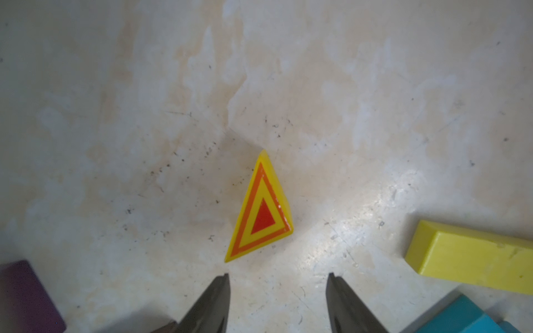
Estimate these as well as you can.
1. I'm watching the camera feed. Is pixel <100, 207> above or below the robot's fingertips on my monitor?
Above
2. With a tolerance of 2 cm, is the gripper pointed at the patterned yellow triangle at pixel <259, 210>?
Nope
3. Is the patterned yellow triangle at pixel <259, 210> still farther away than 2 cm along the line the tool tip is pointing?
Nope
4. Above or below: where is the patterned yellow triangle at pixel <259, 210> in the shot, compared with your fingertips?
Above
